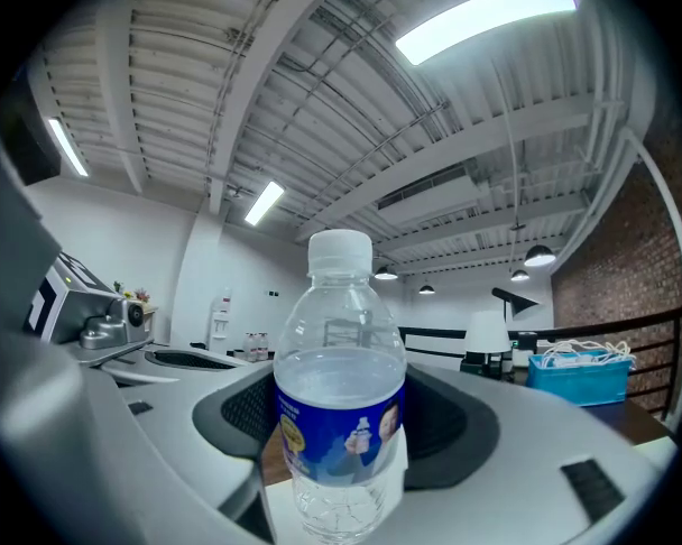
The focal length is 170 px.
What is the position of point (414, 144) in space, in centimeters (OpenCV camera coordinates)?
(81.2, -143.4, 154.6)

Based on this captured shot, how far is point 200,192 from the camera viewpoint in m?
2.45

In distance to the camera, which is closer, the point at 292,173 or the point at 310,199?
the point at 292,173

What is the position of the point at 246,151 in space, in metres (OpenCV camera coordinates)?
(-1.206, -1.544, 1.744)

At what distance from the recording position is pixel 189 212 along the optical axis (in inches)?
94.97

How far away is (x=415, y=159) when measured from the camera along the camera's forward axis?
1.63m

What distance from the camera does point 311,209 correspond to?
9.590 feet

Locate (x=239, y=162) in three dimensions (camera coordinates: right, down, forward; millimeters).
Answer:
(-1385, -1519, 1891)

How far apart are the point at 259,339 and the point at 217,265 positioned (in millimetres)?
1568

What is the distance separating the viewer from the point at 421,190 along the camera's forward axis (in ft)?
6.29

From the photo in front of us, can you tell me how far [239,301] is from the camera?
2.86 metres

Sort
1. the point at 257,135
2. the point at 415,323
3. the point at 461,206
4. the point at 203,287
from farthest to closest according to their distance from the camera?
the point at 415,323
the point at 203,287
the point at 461,206
the point at 257,135

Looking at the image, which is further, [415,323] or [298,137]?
[415,323]

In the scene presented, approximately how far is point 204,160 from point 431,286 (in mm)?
6230

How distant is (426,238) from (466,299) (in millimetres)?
2654

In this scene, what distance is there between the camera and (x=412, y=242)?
3410 mm

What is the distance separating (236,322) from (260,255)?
1.38 m

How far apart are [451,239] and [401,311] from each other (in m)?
3.25

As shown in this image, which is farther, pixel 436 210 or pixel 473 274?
pixel 473 274

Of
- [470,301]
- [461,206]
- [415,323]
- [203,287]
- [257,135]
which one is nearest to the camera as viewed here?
[257,135]

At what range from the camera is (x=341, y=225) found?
347.7 centimetres

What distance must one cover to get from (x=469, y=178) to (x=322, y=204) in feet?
7.17

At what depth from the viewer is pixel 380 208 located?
94.07 inches
